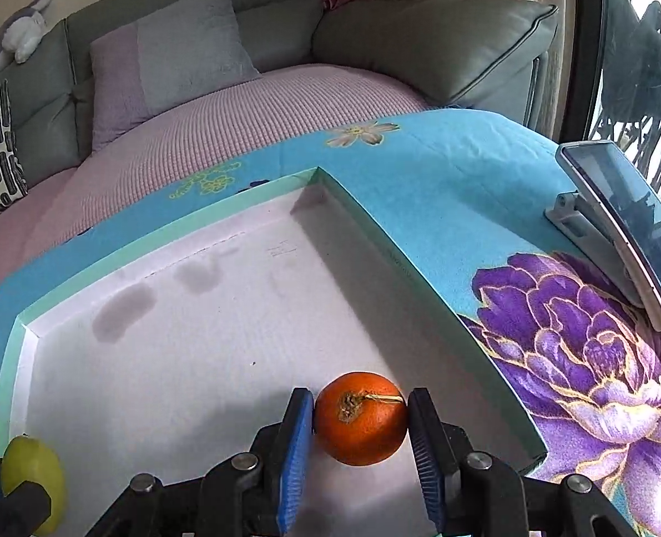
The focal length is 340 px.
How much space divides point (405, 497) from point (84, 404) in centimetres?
19.8

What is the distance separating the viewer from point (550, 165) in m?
0.264

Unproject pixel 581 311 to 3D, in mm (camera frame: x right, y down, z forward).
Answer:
(139, 20, 151)

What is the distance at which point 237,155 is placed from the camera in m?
0.390

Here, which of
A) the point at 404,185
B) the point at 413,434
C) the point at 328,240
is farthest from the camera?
the point at 404,185

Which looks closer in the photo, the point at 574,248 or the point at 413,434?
the point at 413,434

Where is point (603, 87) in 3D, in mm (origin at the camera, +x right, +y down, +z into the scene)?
(740, -552, 626)

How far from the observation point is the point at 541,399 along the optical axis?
127 millimetres

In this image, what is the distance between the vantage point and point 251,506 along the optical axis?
0.063 metres

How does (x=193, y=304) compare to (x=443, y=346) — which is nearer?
(x=443, y=346)

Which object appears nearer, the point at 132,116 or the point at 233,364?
the point at 233,364

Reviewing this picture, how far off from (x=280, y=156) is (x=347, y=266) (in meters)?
0.188

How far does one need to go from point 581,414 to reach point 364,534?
0.370ft

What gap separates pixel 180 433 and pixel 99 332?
119 millimetres

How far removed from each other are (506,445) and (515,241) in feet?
0.445

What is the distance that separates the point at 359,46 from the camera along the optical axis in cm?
60.4

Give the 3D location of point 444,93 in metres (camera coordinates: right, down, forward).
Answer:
(0.159, -0.263, 0.434)

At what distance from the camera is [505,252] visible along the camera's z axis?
192 millimetres

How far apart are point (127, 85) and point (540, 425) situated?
858 millimetres

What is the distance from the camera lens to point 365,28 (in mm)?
594

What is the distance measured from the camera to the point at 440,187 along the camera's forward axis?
0.836 ft

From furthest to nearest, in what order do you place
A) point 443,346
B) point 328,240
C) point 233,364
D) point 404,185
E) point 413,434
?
point 404,185
point 328,240
point 233,364
point 443,346
point 413,434

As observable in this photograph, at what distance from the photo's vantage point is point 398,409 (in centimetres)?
10.8
